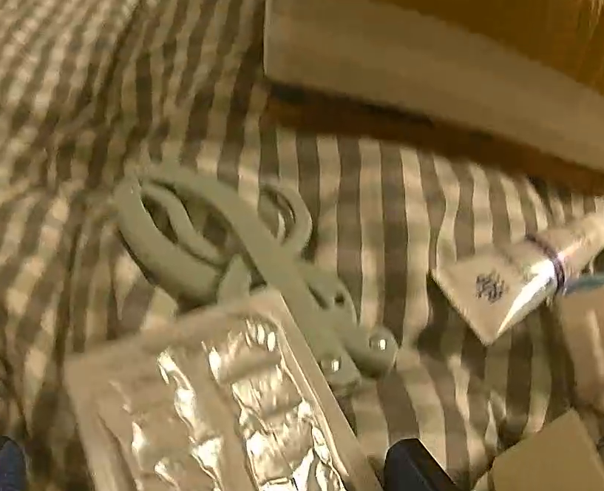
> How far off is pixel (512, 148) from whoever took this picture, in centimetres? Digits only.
21.3
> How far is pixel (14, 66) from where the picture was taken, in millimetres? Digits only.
239
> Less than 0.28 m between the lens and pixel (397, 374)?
yes
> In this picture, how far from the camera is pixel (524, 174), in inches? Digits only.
8.9
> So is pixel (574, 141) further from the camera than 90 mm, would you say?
yes
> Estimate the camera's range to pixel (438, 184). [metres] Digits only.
0.194
